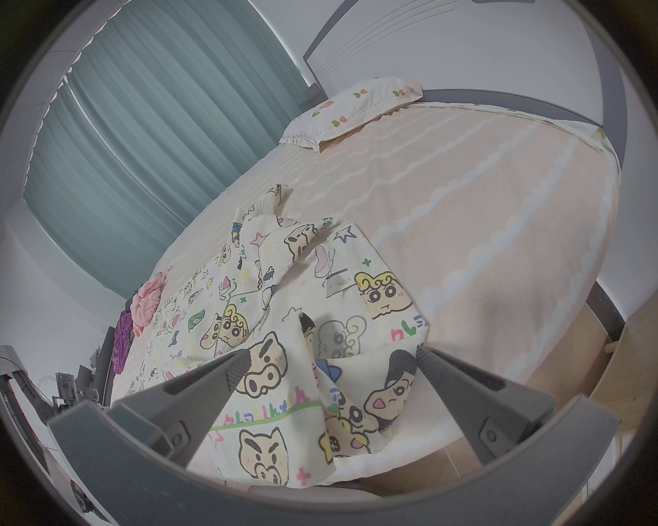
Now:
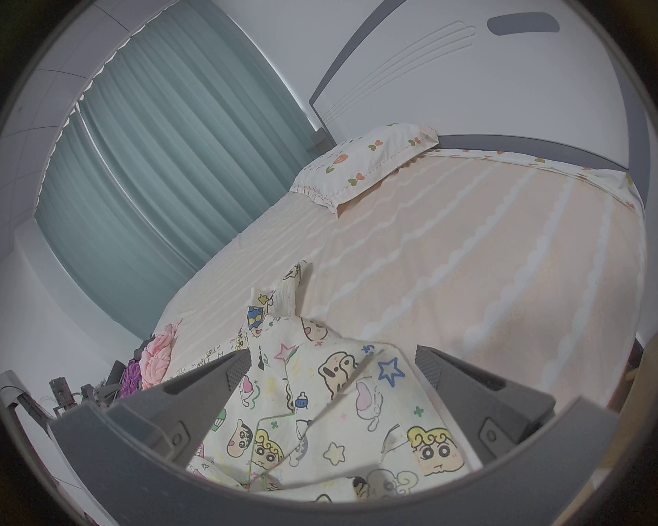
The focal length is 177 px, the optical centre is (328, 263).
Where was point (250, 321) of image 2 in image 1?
[233, 234]
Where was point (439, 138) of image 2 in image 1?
[423, 92]
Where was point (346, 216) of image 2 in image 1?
[327, 152]
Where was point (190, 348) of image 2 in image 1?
[179, 282]
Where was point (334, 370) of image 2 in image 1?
[297, 236]
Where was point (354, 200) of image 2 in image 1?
[336, 139]
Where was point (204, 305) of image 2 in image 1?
[193, 246]
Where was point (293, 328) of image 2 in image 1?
[268, 219]
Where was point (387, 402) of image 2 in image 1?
[338, 253]
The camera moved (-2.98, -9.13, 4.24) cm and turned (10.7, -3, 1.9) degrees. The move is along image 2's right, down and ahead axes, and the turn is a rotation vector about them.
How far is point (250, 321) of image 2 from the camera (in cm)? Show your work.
Match in image 1: (233, 234)
Lens distortion: too large to triangulate
Depth ≈ 29.1 cm
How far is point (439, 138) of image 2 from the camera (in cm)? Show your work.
Match in image 1: (423, 92)
Lens distortion: too large to triangulate
Depth ≈ 40.9 cm
